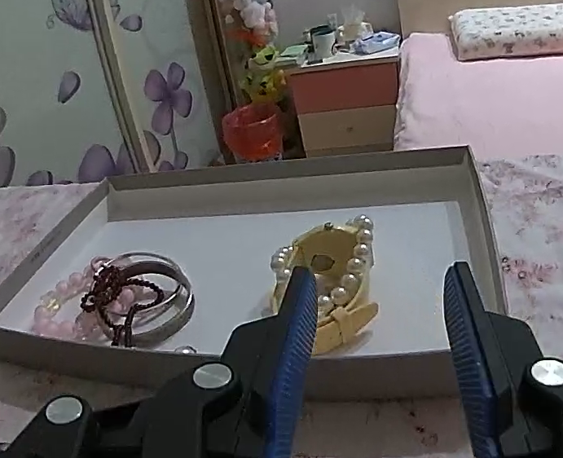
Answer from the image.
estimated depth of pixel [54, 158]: 135.9 cm
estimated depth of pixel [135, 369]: 25.5 cm
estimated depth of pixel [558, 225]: 30.2 cm
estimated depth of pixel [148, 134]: 178.3 cm
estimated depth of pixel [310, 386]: 22.8 cm
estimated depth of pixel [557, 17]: 154.6 cm
